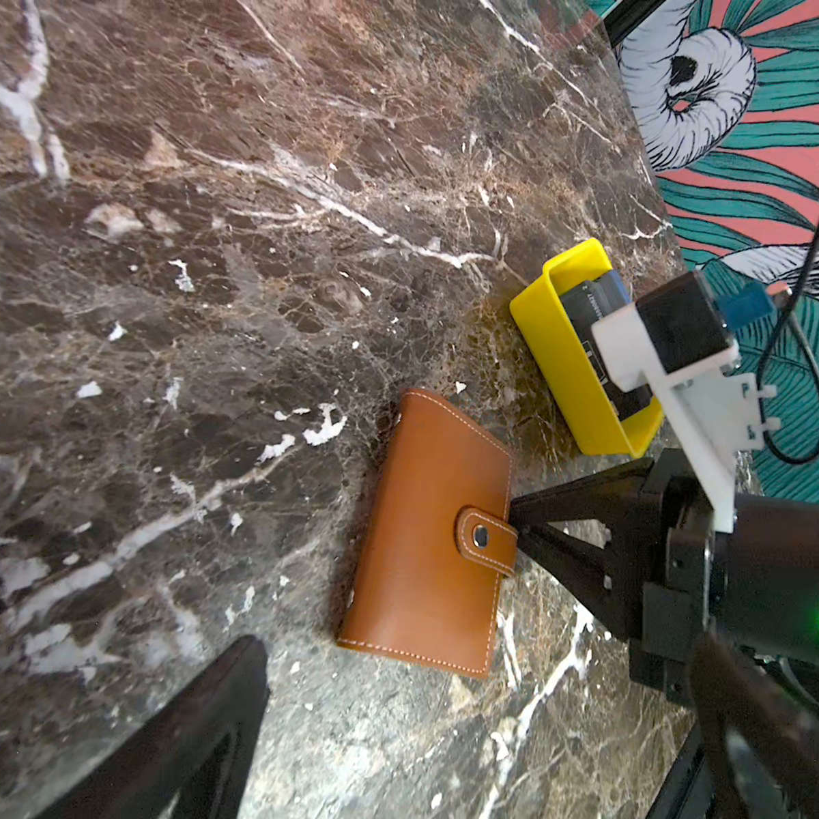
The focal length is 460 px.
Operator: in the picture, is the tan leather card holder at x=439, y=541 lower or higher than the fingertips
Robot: The tan leather card holder at x=439, y=541 is higher in the picture.
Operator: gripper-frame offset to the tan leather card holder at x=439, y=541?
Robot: Using the gripper's own axes, the move from the fingertips to the tan leather card holder at x=439, y=541 is 1.3 cm left, 5.6 cm down and 9.2 cm forward.
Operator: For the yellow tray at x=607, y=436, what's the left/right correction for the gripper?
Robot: 9.0 cm right to line up with the yellow tray.
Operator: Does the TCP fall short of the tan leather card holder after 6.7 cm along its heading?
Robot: Yes
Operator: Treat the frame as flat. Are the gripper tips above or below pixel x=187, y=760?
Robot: In the frame, the gripper tips are above pixel x=187, y=760.
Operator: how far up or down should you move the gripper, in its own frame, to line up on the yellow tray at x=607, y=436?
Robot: For the arm to point straight at the yellow tray at x=607, y=436, its up/down shift in the tool frame is 6.8 cm down.
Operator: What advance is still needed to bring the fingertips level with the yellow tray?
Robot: 19.2 cm or so.
